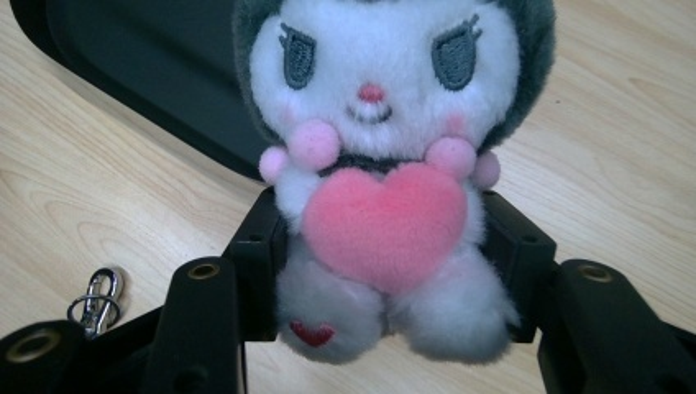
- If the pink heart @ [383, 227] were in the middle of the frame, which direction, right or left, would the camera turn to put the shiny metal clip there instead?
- left
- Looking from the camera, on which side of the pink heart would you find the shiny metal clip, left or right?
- left
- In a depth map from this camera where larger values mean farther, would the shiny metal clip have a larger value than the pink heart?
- yes
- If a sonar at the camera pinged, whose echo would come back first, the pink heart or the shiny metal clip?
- the pink heart
